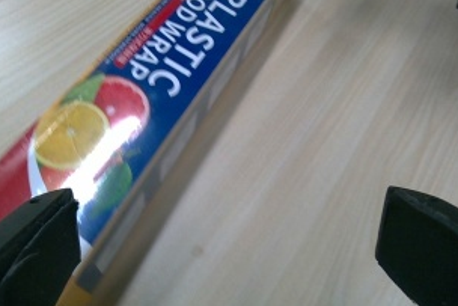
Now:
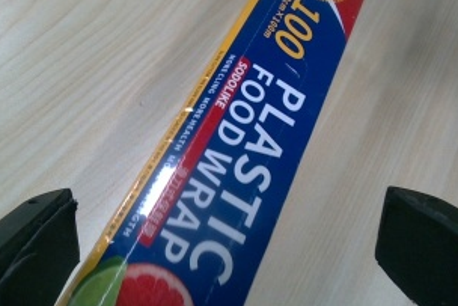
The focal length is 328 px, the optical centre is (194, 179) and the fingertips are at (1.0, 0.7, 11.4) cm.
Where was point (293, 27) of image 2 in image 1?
out of view
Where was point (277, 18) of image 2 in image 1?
out of view
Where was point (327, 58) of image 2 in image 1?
out of view
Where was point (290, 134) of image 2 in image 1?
[231, 21]
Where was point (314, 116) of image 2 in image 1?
[250, 11]
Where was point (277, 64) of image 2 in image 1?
out of view
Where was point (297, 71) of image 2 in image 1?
out of view
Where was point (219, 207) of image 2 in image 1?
[173, 54]
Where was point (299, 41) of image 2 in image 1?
out of view
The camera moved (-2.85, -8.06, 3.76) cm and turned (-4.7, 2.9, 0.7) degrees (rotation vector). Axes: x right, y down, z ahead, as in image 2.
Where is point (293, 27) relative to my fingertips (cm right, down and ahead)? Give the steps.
Match in image 1: out of view, so can't triangulate
Depth: about 14.7 cm
Right of the camera = (x - centre x) * depth / focal length = (293 - 194) * 14.7 / 328 = 4.4 cm
Down from the camera = (y - centre y) * depth / focal length = (27 - 179) * 14.7 / 328 = -6.8 cm
Offset = (right, down, depth) - fingertips = (4.4, -6.8, 14.7) - (1.0, 0.7, 11.4) = (3.4, -7.5, 3.3) cm
Is that point where the fingertips would close? no
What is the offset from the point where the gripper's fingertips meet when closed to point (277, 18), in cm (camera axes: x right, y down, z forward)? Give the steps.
Match in image 1: out of view, so can't triangulate
Depth: about 14.5 cm
Right of the camera = (x - centre x) * depth / focal length = (277 - 194) * 14.5 / 328 = 3.7 cm
Down from the camera = (y - centre y) * depth / focal length = (18 - 179) * 14.5 / 328 = -7.1 cm
Offset = (right, down, depth) - fingertips = (3.7, -7.1, 14.5) - (1.0, 0.7, 11.4) = (2.7, -7.8, 3.1) cm
Is that point where the fingertips would close? no
